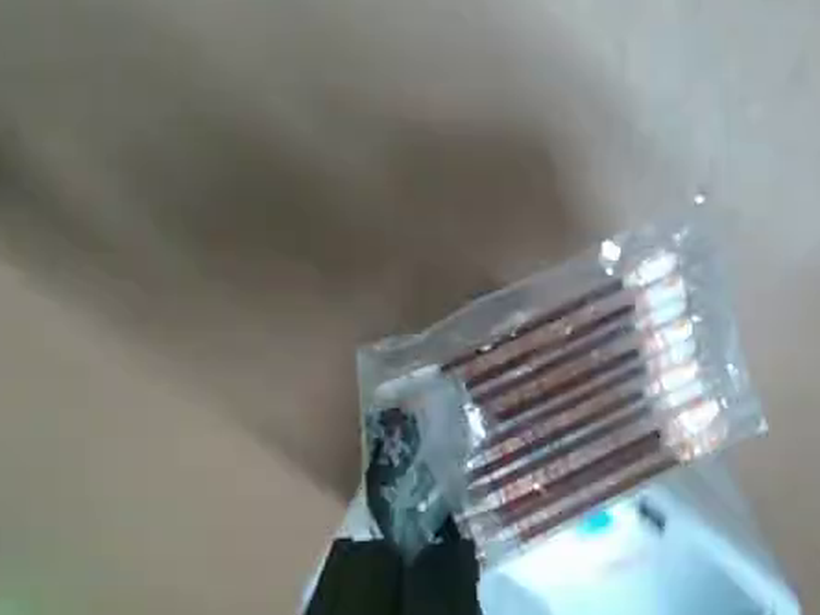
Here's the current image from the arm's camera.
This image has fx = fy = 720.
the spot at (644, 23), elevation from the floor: 0.0 centimetres
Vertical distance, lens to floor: 33.3 centimetres
